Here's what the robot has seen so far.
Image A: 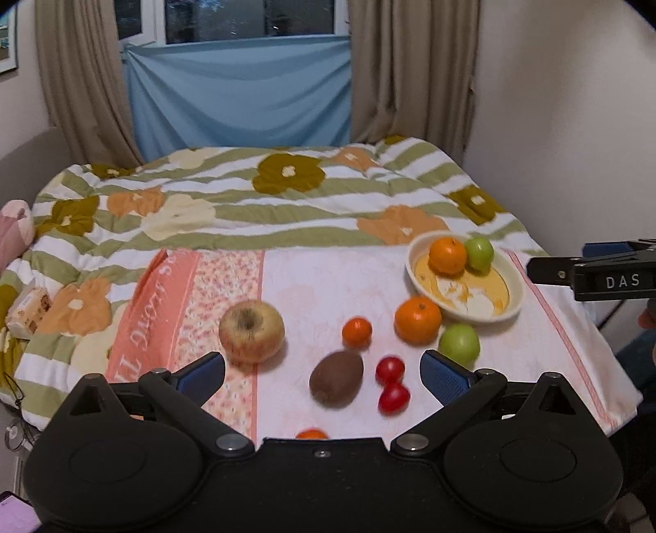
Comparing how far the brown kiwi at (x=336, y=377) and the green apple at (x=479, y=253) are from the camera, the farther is the green apple.
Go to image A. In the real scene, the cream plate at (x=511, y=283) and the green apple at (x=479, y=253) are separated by 7.6 centimeters, point to point.
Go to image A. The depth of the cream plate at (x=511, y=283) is 43.0 centimeters.
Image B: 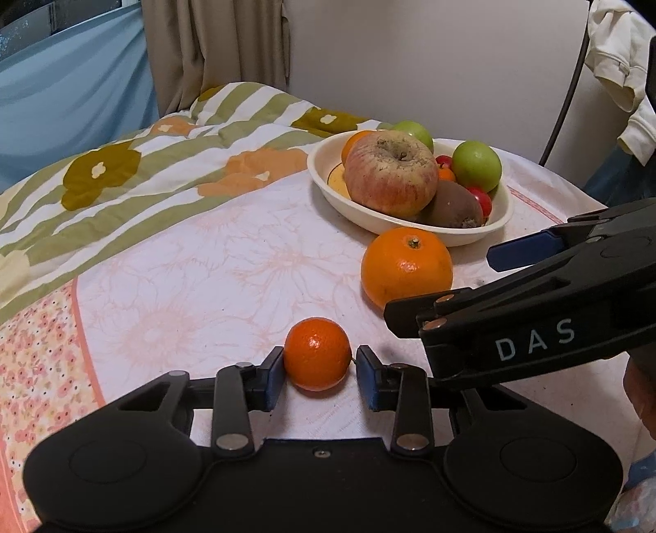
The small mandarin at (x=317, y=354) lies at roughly 13.4 centimeters from the camera.
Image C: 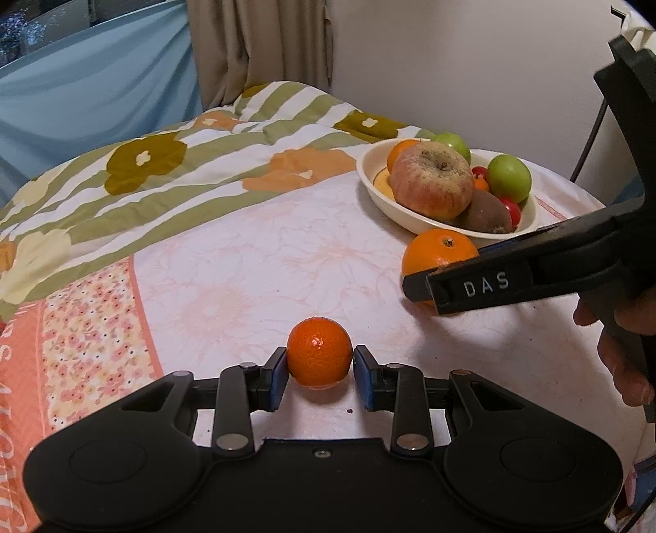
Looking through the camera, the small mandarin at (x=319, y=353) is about 13.4 centimeters away.
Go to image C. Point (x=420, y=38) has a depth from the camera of 79.9 centimeters.
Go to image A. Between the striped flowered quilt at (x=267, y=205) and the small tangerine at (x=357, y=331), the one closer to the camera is the small tangerine.
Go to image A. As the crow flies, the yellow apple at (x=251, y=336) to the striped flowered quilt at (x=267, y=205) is 69.0 centimeters.
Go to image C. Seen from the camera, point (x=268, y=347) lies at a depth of 18.9 centimeters.
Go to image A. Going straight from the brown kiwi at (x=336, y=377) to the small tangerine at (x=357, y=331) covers 6.8 centimeters.
